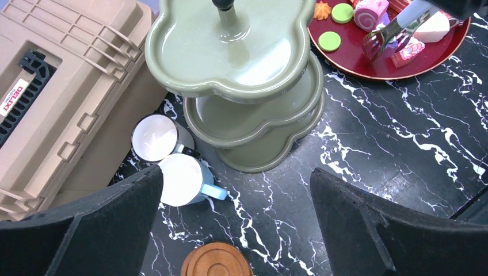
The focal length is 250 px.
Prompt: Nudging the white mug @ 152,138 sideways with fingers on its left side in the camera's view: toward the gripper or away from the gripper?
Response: Toward the gripper

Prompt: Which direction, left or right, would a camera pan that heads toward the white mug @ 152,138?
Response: Left

